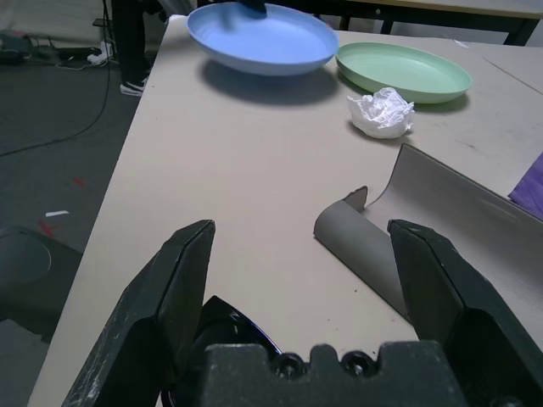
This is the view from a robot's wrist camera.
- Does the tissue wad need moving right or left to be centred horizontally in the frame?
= left
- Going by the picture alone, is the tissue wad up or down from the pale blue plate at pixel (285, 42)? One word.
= down
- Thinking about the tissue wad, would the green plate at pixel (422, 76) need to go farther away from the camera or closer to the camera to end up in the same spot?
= closer
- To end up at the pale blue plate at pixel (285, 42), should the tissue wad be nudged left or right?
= left
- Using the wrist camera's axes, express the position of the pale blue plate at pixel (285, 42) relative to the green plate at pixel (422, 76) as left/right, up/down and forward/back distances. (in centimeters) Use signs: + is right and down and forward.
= [-21.4, -3.3, -3.7]
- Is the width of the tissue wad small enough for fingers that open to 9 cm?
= yes
